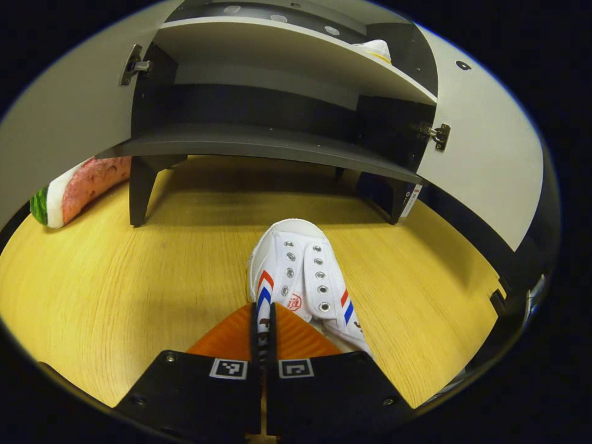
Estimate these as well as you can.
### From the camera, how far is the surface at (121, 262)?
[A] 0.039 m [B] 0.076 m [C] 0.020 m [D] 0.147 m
D

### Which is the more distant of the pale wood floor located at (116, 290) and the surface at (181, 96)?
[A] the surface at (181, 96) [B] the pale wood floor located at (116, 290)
A

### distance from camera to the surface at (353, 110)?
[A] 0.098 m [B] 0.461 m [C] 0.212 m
B

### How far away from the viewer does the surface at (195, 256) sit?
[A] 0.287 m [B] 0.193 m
B

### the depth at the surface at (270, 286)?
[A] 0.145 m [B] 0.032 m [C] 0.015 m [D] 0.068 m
A

